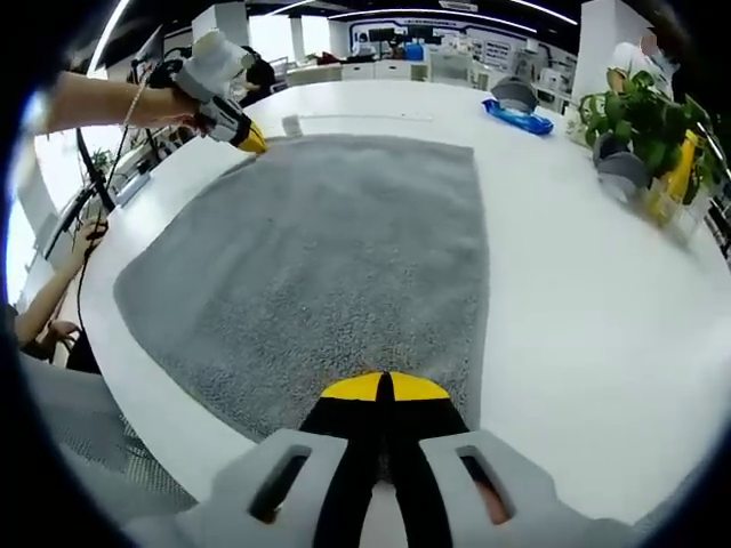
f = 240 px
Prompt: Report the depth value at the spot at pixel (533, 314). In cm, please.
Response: 13.9 cm

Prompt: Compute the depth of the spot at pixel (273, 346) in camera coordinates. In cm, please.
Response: 13.2 cm

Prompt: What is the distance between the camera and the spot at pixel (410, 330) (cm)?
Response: 13.8 cm

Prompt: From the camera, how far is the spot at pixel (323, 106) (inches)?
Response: 19.4 in

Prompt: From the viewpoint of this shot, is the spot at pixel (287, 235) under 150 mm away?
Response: no

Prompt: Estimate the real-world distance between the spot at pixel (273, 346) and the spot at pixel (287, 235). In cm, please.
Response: 9.7 cm

